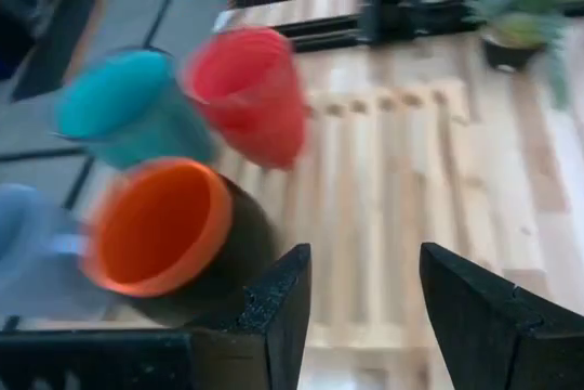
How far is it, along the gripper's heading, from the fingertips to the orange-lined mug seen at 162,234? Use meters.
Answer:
The gripper's remaining advance to be level with the orange-lined mug seen at 162,234 is 0.145m.
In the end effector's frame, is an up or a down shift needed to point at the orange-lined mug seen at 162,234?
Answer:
In the gripper's frame, the vertical direction toward the orange-lined mug seen at 162,234 is down.
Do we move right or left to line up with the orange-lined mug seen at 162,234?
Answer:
For alignment with the orange-lined mug seen at 162,234, the direction of travel is left.
